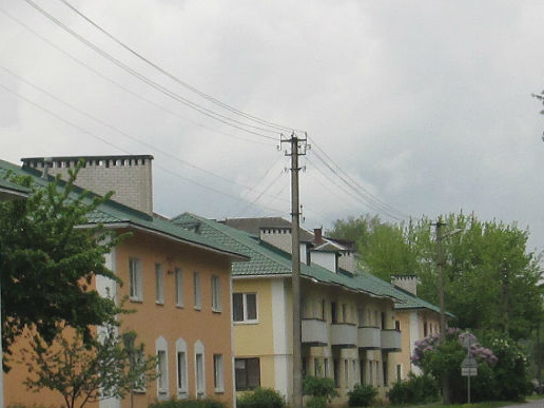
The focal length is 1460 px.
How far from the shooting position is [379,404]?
75.7m

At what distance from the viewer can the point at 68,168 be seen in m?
52.2

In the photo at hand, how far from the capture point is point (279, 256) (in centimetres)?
6979

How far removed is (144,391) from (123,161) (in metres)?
12.7

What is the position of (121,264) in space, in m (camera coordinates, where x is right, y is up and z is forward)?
(-4.77, -1.92, 46.47)

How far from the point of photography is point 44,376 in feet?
127

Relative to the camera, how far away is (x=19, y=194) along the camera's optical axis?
3756 cm

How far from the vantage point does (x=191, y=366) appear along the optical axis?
52583mm

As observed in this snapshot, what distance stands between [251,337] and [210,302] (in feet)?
33.1

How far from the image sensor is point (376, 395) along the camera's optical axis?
77350 millimetres

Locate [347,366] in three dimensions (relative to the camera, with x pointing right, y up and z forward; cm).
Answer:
(411, -886, 7924)

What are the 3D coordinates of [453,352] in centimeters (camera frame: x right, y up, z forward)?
(917, -750, 7312)

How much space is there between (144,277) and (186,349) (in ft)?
15.9

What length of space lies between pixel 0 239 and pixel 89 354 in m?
3.98

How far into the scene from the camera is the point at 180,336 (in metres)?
51.6

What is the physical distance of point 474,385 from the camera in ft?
251
